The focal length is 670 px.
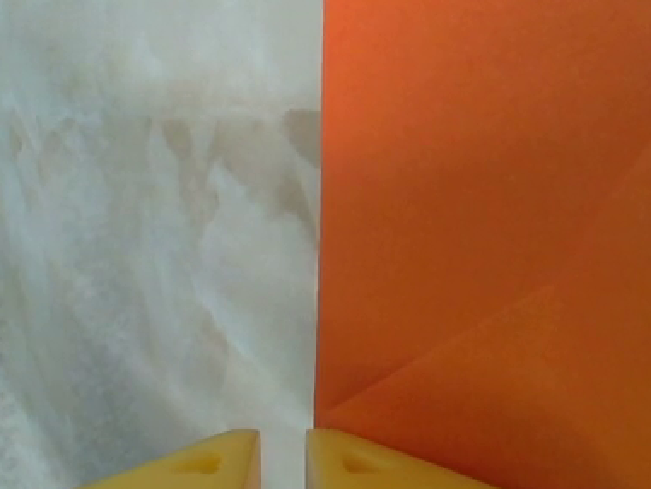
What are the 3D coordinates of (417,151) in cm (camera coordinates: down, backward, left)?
(-1.0, -7.3, -1.0)

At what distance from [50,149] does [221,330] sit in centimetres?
8.2

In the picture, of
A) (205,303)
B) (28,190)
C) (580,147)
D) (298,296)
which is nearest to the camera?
(580,147)

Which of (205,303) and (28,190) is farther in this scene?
(28,190)

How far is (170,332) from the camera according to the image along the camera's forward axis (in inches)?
5.32

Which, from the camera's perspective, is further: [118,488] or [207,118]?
[207,118]

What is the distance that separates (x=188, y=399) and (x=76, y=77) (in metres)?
0.08

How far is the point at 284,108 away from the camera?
9.5 cm

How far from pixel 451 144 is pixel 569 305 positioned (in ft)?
0.06

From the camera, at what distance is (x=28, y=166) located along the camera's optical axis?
185mm

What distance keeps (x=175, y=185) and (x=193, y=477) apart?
0.202 feet

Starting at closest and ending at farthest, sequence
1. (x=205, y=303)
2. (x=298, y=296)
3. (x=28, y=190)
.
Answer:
1. (x=298, y=296)
2. (x=205, y=303)
3. (x=28, y=190)

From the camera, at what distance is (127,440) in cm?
16.3

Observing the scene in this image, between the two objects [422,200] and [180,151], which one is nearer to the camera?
[422,200]

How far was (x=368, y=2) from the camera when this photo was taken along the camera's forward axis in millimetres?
73

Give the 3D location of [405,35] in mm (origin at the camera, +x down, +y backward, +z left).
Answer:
(-22, -71, -8)

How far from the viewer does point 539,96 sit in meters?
0.06

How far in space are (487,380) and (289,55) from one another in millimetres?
50

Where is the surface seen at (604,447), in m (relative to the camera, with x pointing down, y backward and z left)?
(0.019, -0.066, -0.026)

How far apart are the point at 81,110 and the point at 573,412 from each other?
124 mm

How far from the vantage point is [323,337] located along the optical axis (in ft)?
0.30

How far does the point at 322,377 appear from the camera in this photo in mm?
93

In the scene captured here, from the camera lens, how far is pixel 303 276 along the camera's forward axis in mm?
99
